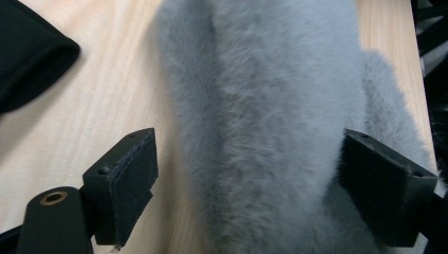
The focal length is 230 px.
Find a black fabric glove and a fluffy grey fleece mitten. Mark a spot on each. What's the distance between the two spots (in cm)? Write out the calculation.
Black fabric glove: pixel (39, 53), depth ≈ 10.4 cm
Fluffy grey fleece mitten: pixel (277, 83), depth ≈ 7.8 cm
Gap in the image plane ≈ 10.4 cm
Depth gap = 10.4 - 7.8 = 2.6 cm
Distance = sqrt(gap in the image plane^2 + depth gap^2) = sqrt(10.4^2 + 2.6^2) = 10.7 cm
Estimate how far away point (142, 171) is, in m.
0.079
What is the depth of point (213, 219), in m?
0.093
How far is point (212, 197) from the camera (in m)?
0.092
